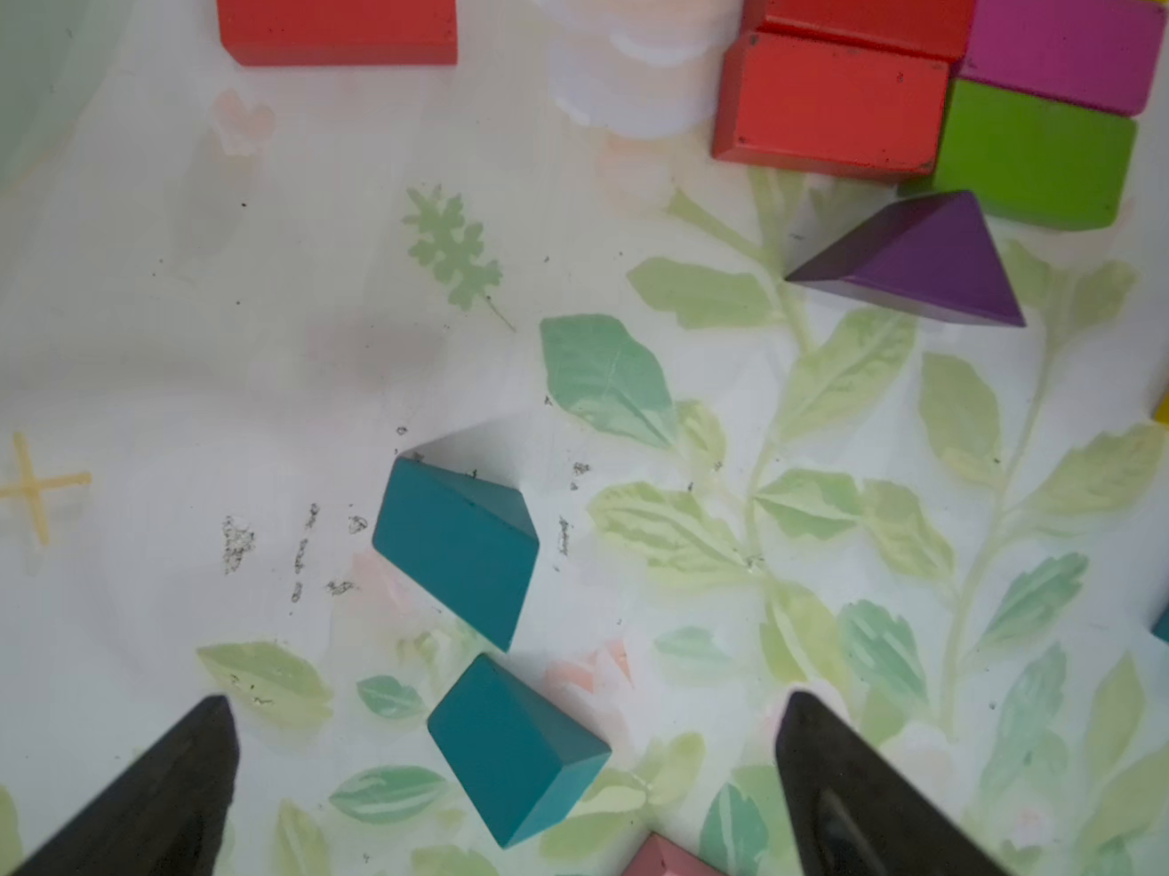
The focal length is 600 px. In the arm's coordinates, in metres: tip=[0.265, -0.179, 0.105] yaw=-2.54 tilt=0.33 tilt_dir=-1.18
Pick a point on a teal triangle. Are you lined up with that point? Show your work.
Teal triangle: pixel (456, 547)
Spot straight below the gripper: (499, 567)
Error right in the image ≈ -0.012 m
Error up in the image ≈ 0.001 m
Image right, in the arm's axes = (cos(yaw), sin(yaw)) = (cos(-2.54), sin(-2.54)) = (-0.824, -0.566)
Image up, in the arm's axes = (-sin(yaw), cos(yaw)) = (0.566, -0.824)
Move = error right · image right + error up · image up = -0.012 · (-0.824, -0.566) + 0.001 · (0.566, -0.824) = (0.010, 0.006) m
New position = tip + move = (0.265, -0.179) + (0.010, 0.006) = (0.275, -0.173) m
Length of the move = √(0.010² + 0.006²) = 0.012 m
Lined up (within 0.02 m)? 0.012 < 0.02, so yes
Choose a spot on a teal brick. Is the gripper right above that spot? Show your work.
Teal brick: pixel (516, 750)
Spot straight below the gripper: (499, 567)
Error right in the image ≈ 0.005 m
Error up in the image ≈ -0.062 m
Image right, in the arm's axes = (cos(yaw), sin(yaw)) = (cos(-2.54), sin(-2.54)) = (-0.824, -0.566)
Image up, in the arm's axes = (-sin(yaw), cos(yaw)) = (0.566, -0.824)
Move = error right · image right + error up · image up = 0.005 · (-0.824, -0.566) + (-0.062) · (0.566, -0.824) = (-0.039, 0.048) m
New position = tip + move = (0.265, -0.179) + (-0.039, 0.048) = (0.226, -0.131) m
Length of the move = √((-0.039)² + 0.048²) = 0.062 m
Lined up (within 0.02 m)? 0.062 ≥ 0.02, so no
